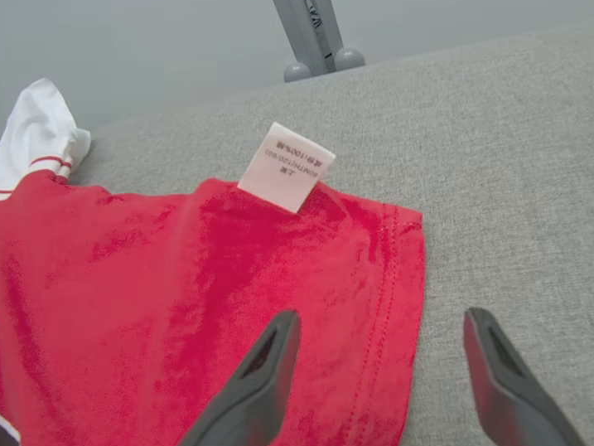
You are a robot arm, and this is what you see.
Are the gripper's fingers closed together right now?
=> No, the two fingers are apart.
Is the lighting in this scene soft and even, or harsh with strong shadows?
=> Soft and even
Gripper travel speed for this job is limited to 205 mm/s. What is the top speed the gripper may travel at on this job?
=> The gripper may travel at up to 205 mm/s.
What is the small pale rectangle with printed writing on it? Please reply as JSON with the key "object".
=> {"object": "clothing label"}
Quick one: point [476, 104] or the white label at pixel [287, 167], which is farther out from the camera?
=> Point [476, 104].
